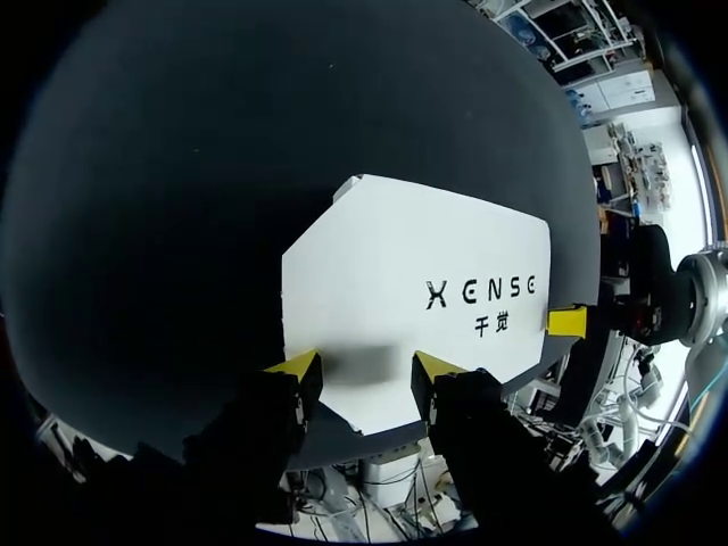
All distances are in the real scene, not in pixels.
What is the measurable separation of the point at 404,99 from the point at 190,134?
166 mm

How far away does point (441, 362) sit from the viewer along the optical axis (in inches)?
3.89

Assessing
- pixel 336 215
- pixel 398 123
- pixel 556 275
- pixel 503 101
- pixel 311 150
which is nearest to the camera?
pixel 336 215

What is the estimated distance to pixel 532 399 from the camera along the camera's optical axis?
3.757ft

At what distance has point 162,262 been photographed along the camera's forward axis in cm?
10.7

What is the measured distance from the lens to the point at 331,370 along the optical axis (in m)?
0.117

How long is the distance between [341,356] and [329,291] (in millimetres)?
35

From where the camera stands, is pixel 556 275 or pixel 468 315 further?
pixel 556 275

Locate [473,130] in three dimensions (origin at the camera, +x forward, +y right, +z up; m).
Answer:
(0.194, 0.107, 0.137)

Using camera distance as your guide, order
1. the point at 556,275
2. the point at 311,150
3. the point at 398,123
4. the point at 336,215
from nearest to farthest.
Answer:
the point at 336,215
the point at 311,150
the point at 398,123
the point at 556,275

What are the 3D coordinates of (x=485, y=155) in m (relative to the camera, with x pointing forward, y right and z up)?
(0.200, 0.118, 0.112)

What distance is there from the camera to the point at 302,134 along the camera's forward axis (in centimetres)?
13.7

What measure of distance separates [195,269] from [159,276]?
2.7 centimetres

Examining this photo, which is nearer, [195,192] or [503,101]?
[195,192]

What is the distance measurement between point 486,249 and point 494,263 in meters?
0.013

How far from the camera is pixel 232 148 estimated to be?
0.120m

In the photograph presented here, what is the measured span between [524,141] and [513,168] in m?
0.070

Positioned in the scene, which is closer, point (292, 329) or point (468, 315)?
point (292, 329)

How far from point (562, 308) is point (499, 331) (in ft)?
0.353

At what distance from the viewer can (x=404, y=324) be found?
0.127m

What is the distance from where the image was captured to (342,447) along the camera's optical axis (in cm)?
15.5

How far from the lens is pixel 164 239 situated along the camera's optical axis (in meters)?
0.107

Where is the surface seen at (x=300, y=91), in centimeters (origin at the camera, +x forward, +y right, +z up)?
(13.3, -4.7, 12.6)
